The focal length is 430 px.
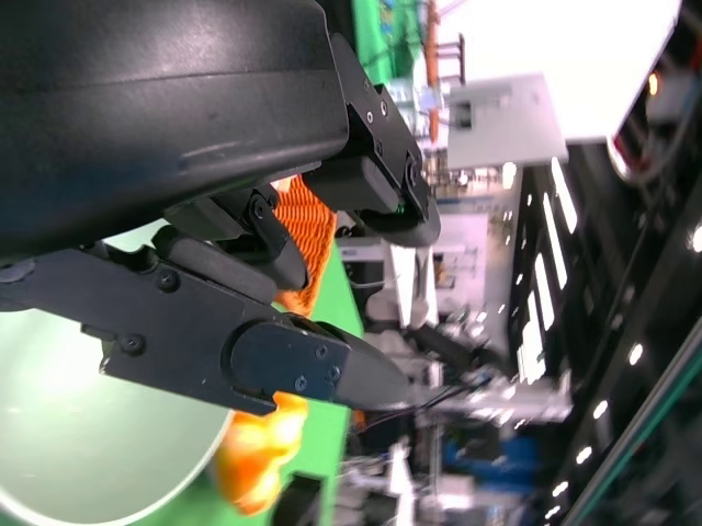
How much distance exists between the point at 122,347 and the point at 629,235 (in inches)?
221.96

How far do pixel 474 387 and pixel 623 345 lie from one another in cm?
338.3

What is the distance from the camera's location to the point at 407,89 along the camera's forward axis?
0.941 meters

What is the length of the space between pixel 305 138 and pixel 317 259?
0.417 metres

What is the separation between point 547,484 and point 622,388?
1802mm

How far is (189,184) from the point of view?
0.062m

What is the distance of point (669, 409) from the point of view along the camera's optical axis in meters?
4.314

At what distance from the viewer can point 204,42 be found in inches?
2.38

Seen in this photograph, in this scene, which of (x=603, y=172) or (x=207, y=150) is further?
(x=603, y=172)

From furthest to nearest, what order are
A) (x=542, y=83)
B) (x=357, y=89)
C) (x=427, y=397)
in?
(x=427, y=397)
(x=542, y=83)
(x=357, y=89)

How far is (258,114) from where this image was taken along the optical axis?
68 mm

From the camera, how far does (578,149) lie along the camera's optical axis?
519.9 cm

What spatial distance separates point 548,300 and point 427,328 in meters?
4.710

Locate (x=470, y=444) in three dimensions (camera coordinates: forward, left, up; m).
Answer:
(3.212, -0.843, -1.362)

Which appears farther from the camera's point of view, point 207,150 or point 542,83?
point 542,83

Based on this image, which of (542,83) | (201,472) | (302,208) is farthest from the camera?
(542,83)

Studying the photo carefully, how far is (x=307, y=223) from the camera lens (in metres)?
0.517

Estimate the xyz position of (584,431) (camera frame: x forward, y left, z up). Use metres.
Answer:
(5.814, -3.101, -2.299)

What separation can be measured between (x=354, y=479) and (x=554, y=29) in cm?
300.2

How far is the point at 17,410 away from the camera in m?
0.230

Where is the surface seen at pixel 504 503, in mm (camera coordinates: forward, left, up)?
(5776, -1988, -3271)

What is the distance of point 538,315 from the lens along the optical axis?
621.2 centimetres
